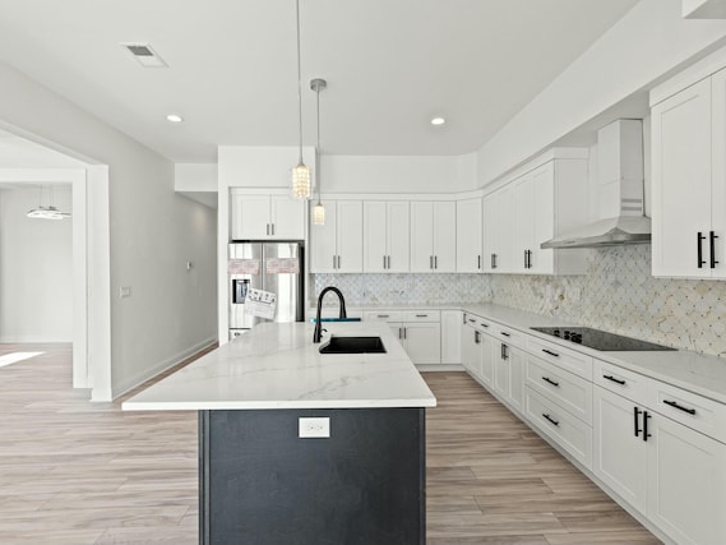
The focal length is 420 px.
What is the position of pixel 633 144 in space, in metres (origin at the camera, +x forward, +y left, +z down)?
(2.99, -1.93, -0.91)

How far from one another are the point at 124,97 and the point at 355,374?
11.2 feet

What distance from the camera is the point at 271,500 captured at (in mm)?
1581

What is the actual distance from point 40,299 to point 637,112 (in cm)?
938

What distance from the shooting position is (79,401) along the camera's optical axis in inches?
172

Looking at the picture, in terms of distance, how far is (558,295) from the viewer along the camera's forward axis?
4.24 metres

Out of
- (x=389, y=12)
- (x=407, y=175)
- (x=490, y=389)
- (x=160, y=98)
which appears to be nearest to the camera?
(x=389, y=12)

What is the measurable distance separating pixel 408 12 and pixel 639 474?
9.43 ft

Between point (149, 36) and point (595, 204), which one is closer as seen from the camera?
point (149, 36)

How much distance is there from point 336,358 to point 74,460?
2394 mm

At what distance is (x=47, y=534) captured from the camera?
2.21 meters

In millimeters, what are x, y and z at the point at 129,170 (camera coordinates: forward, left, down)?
(4818, 2725, -1190)

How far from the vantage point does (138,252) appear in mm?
4997

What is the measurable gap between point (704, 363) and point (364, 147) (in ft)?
13.2

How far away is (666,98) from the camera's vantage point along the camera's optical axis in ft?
7.58

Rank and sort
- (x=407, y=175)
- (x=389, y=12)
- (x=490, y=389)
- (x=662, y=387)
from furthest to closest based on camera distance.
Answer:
(x=407, y=175), (x=490, y=389), (x=389, y=12), (x=662, y=387)

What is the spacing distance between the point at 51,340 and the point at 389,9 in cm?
837

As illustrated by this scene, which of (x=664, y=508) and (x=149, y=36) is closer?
(x=664, y=508)

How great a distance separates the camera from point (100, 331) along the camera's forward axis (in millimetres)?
4375

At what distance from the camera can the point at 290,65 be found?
3082 mm

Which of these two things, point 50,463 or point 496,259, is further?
point 496,259

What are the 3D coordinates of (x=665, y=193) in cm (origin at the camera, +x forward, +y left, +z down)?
(230, -166, -43)

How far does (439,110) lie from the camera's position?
401 cm
